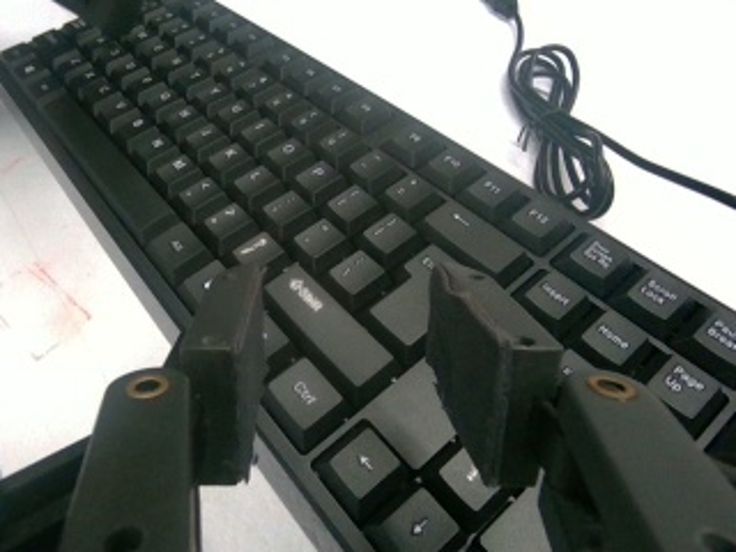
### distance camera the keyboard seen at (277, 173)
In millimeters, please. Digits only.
195

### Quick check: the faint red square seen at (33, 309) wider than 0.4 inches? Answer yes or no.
Yes.

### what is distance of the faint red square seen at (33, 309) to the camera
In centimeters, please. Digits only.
18.7

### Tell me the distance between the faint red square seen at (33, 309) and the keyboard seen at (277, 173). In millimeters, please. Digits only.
106

